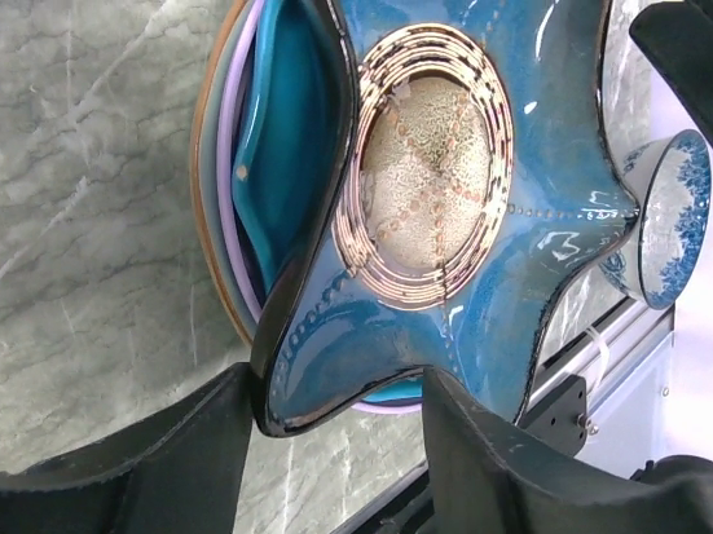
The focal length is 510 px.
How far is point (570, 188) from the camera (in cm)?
23.0
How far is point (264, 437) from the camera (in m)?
0.22
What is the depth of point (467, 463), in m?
0.09
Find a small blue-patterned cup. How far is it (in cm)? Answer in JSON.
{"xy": [659, 248], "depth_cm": 38.5}
